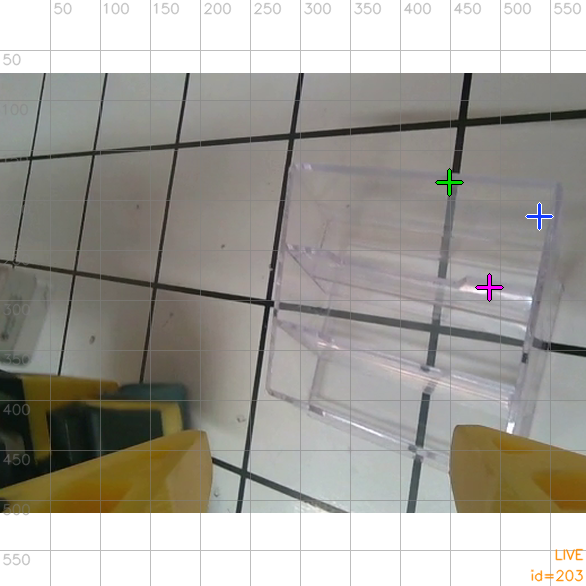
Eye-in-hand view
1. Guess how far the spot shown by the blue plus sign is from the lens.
187 mm.
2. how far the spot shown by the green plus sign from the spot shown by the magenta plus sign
54 mm.
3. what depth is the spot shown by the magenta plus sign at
196 mm.
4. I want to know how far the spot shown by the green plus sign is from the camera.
210 mm.
